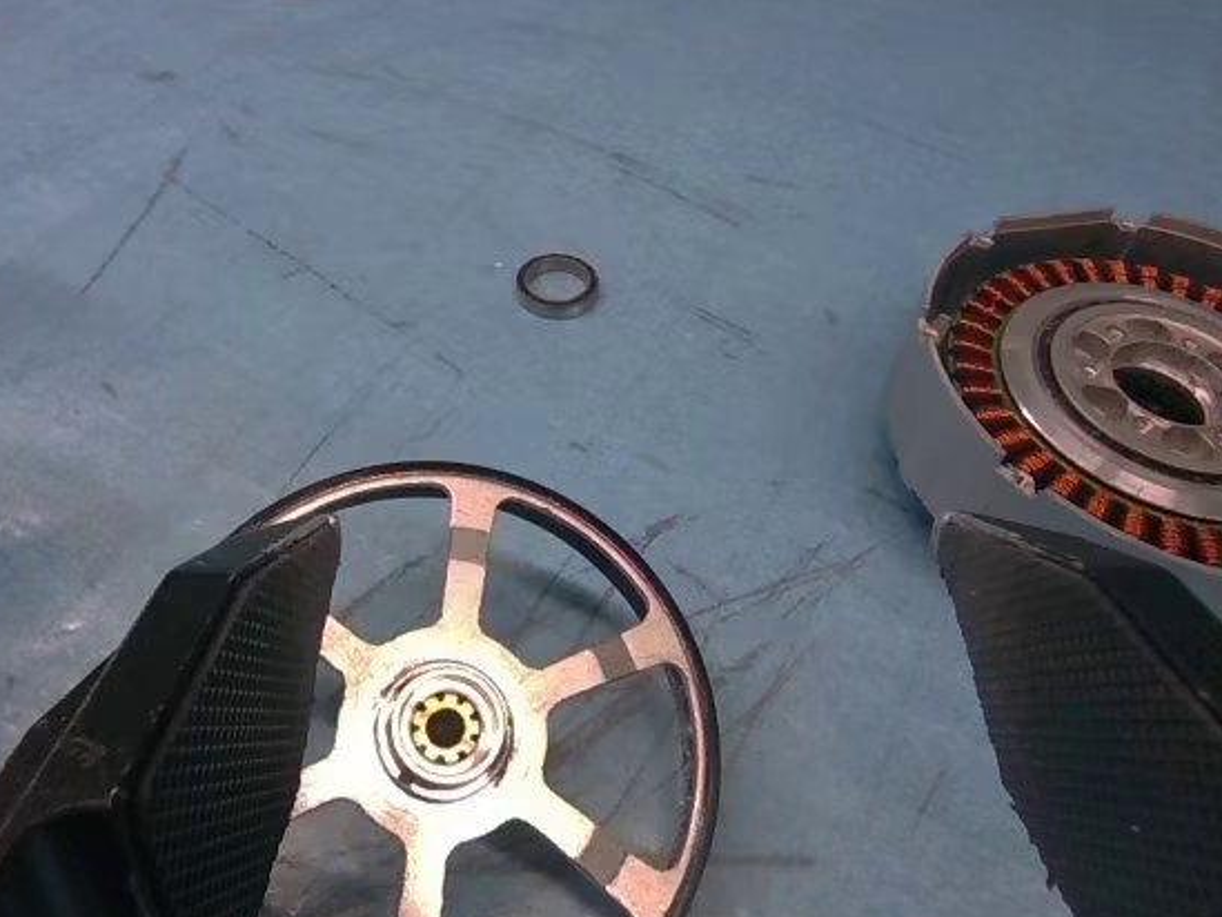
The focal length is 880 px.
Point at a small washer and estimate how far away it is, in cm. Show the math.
Pixel: (555, 263)
Opposite edges: (517, 287), (599, 287)
Apparent size = 599 − 517 = 82 px
Actual size ≈ 2.1 cm
Distance = focal length × actual size / apparent size = 880 × 2.1 / 82 = 22.5 cm
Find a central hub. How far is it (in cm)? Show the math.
Pixel: (446, 726)
Opposite edges: (444, 662), (444, 800)
Apparent size = 800 − 662 = 138 px
Actual size ≈ 2.0 cm
Distance = focal length × actual size / apparent size = 880 × 2.0 / 138 = 12.8 cm
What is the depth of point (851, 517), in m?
0.185
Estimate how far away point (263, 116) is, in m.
0.270
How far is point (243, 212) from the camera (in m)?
0.242
